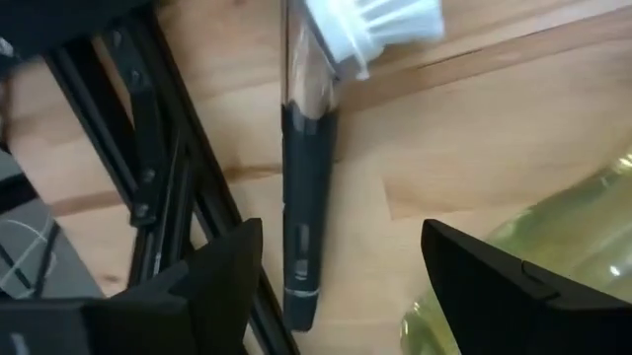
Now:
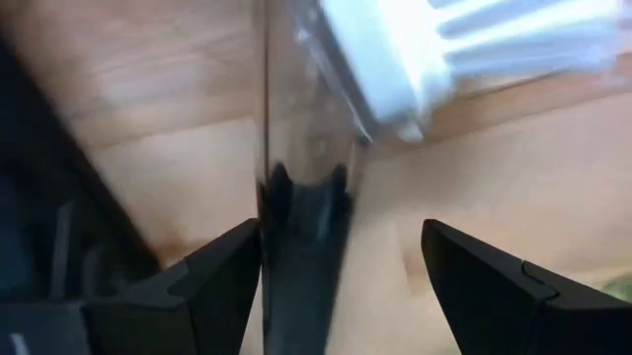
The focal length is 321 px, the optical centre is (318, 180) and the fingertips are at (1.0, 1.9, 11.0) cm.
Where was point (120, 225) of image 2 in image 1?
[206, 150]
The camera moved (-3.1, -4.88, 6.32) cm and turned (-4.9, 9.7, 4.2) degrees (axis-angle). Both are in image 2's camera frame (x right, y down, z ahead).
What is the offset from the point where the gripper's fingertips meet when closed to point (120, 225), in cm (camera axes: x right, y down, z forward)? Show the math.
Same point in image 1: (206, 150)
Lens distortion: small
Without the rotation = (206, 150) rotated by (4.9, -9.7, -4.2) degrees = (136, 130)
Disparity in y = 130 - 225 = -95 px
Pixels from centre = 130 - 180 = -50 px
Depth = (focal length × move down - pixels from centre × move ahead) / disparity = (321 × (-4.88) - (-50) × 6.32) / (-95) = (-1566.48 - (-316)) / (-95) = -1250.48 / (-95) = 13.2 cm
Right of the camera = (x - centre x) × depth / focal length = (120 - 318) × 13.2 / 321 = -8.1 cm
Down from the camera = (y - centre y) × depth / focal length = (225 - 180) × 13.2 / 321 = 1.9 cm
From the fingertips = (right, down, depth) - fingertips = (-8.1, 1.9, 13.2) - (1.0, 1.9, 11.0) = (-9.1, 0.0, 2.2) cm
Between the fingers? no
